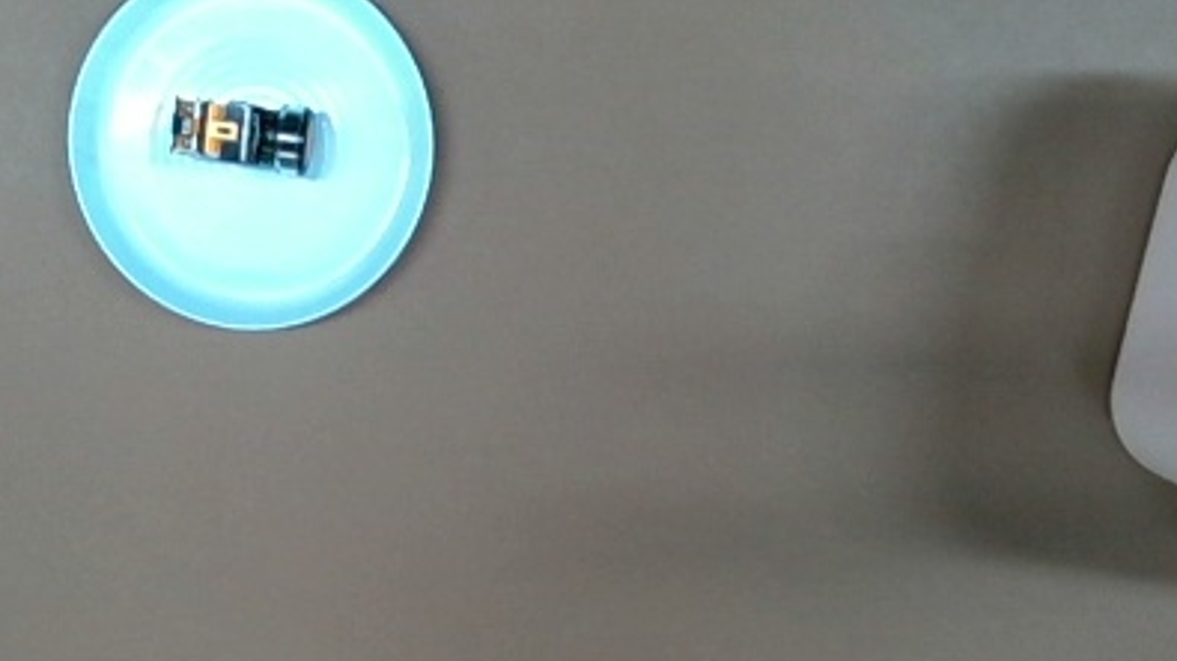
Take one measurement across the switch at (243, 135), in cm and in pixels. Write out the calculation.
Real span ≈ 6.7 cm
Endpoints: (170, 128), (307, 142)
Span in the image = √((307 - 170)² + (142 - 128)²) = 138 px
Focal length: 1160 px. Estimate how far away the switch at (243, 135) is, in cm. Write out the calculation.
Depth = focal length · real span / span in the image = 1160 · 6.7 / 138 = 56.3 cm
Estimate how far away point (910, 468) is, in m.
0.62
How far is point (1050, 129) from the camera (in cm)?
58.4
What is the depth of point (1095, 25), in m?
0.57
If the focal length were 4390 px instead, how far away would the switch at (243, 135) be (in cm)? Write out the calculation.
Depth = focal length · real span / span in the image = 4390 · 6.7 / 138 = 213.1 cm
